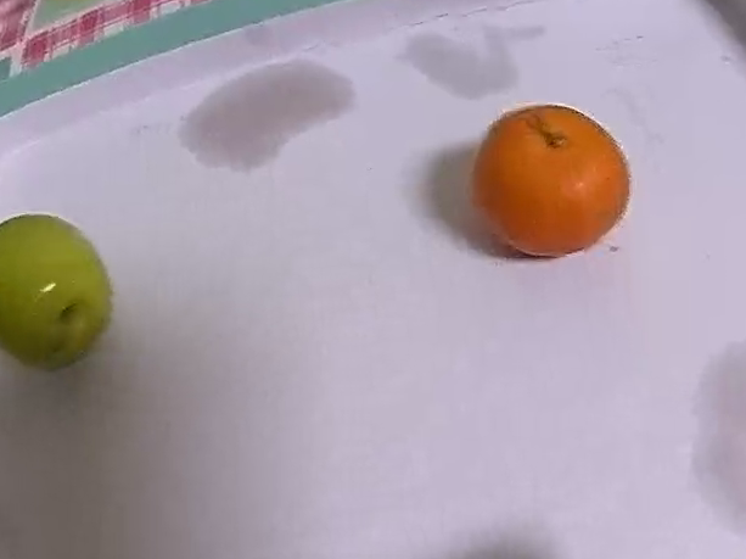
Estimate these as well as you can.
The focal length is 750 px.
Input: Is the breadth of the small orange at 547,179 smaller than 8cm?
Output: Yes
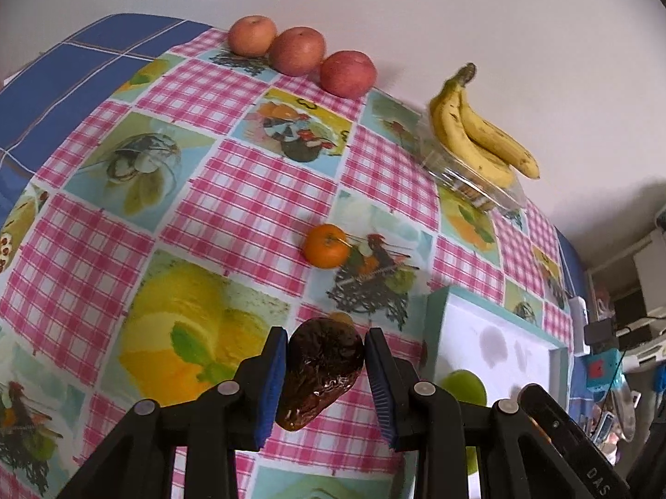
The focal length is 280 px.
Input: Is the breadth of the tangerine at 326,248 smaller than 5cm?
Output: Yes
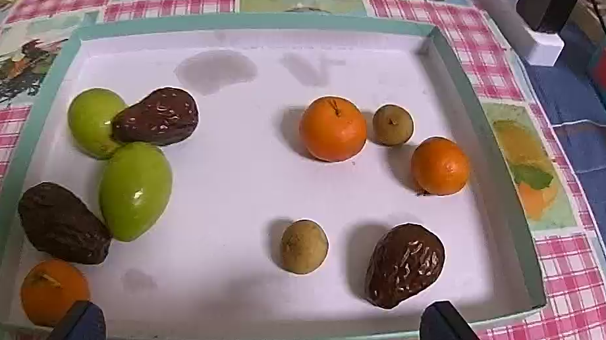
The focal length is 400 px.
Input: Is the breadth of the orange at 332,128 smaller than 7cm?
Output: Yes
